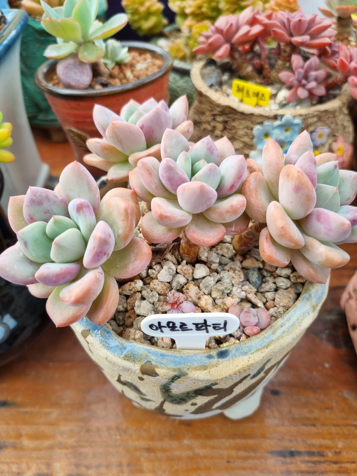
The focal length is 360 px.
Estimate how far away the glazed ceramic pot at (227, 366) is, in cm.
22.8
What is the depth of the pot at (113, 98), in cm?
39.5
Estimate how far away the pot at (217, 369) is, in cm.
22.8
